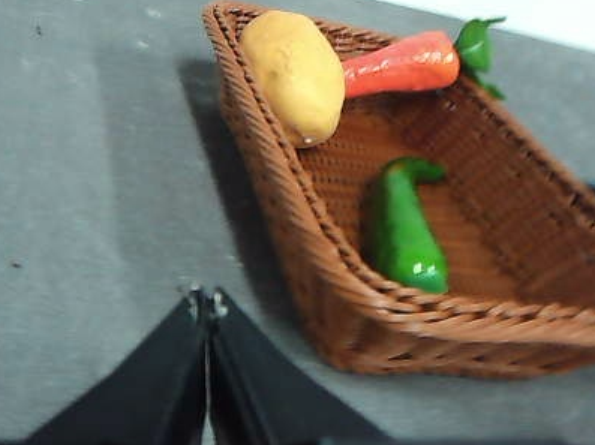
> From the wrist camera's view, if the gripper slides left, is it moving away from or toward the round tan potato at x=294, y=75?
away from
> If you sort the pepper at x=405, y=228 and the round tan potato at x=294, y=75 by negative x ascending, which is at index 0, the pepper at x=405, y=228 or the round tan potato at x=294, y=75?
the pepper
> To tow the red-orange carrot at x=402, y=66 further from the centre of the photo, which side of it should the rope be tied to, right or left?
right
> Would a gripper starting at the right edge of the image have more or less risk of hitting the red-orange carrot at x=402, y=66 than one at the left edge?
more
